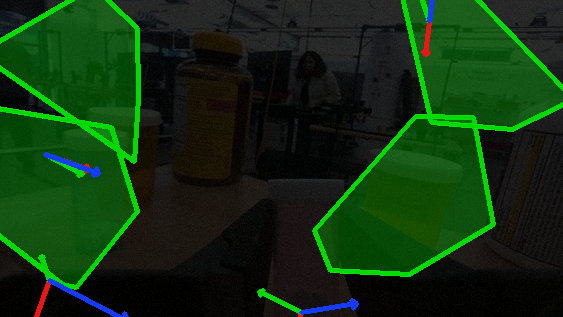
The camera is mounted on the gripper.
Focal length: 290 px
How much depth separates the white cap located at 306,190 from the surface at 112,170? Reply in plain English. The surface at 112,170 is 4.4 centimeters farther back.
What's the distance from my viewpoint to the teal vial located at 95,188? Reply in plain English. Maybe 13.9 centimeters.
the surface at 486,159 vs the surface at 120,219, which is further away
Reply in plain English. The surface at 486,159 lies farther out.
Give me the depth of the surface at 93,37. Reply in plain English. Close to 476.8 centimeters.
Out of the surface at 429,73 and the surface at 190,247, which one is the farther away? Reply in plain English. I'd go with the surface at 429,73.
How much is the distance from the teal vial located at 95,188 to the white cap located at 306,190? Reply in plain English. About 10.8 centimeters apart.
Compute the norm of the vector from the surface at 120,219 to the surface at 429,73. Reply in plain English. That's roughly 460.7 centimeters.
